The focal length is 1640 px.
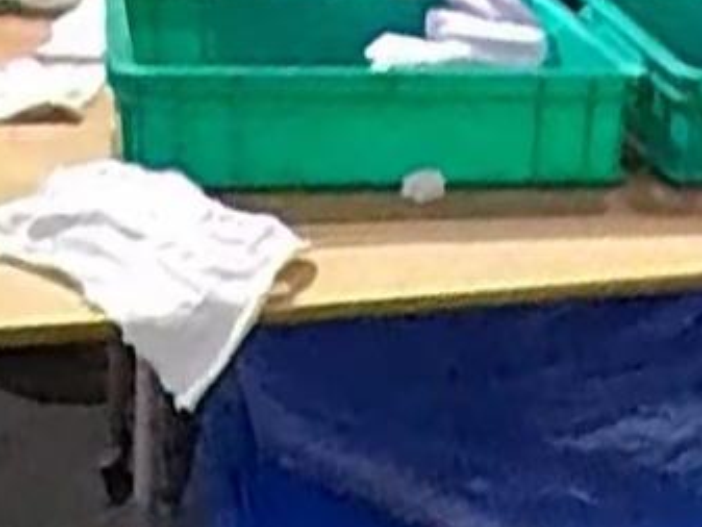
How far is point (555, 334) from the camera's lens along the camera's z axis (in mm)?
954

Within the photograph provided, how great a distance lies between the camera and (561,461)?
3.420 ft

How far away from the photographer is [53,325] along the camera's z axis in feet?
2.721

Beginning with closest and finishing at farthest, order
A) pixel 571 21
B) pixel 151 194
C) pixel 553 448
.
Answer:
pixel 151 194, pixel 553 448, pixel 571 21

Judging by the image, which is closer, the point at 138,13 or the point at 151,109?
the point at 151,109

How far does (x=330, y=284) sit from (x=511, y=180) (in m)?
0.188

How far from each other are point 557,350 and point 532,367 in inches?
0.81

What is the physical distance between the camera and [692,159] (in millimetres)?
1062

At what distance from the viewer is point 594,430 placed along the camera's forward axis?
1.029 meters

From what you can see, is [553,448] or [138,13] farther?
[138,13]

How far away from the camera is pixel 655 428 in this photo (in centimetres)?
103.8

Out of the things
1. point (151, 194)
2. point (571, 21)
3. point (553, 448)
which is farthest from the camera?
point (571, 21)

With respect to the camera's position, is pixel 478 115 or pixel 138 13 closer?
pixel 478 115

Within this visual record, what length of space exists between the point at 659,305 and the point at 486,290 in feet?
0.396

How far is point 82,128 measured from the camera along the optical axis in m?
1.171

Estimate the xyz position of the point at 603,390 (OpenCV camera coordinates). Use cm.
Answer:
(15.6, 7.9, 100.5)

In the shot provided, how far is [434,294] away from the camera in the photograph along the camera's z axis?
0.909 m

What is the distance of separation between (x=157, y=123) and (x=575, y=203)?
0.885 ft

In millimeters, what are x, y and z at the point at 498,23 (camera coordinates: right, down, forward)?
(103, -167, 1137)

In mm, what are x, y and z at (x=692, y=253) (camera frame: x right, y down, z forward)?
(203, -6, 962)

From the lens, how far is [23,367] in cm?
218.0

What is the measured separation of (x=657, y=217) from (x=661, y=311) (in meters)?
0.077

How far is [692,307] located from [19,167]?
0.444m
